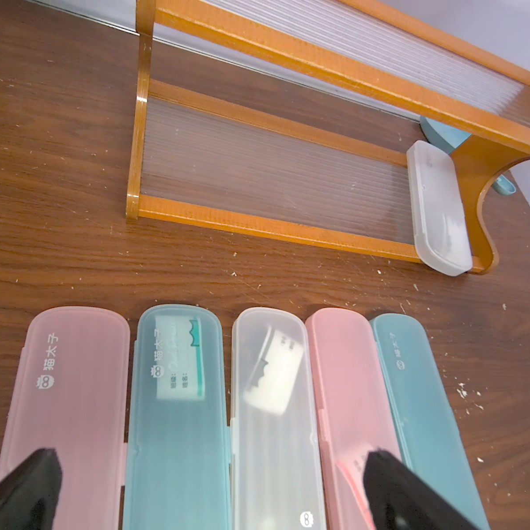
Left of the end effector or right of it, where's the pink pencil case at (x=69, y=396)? Should be left.
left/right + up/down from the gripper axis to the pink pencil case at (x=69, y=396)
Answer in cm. The in-plane displacement from the gripper axis to the pink pencil case at (x=69, y=396) amounts to 10.9 cm left and 7.3 cm down.
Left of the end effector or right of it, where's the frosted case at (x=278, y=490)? Should be right.
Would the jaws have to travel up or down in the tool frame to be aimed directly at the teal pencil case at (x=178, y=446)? For pointing at the teal pencil case at (x=178, y=446), the required vertical shift in the gripper's own frame is down.
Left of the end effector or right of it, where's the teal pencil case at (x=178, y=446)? Should be left.
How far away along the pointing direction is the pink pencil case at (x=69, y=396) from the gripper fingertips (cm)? The pink pencil case at (x=69, y=396) is 9.5 cm ahead.
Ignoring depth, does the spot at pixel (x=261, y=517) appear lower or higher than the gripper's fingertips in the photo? In the photo, the spot at pixel (x=261, y=517) appears lower than the gripper's fingertips.
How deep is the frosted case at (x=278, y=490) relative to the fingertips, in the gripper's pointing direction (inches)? 3.0 in from the fingertips.
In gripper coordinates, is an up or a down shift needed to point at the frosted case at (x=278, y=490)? In the tool frame, pointing straight at the frosted case at (x=278, y=490) requires the gripper to move down.
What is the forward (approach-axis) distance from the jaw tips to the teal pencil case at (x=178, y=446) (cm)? 8.6 cm.
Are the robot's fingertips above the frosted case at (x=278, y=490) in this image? Yes.
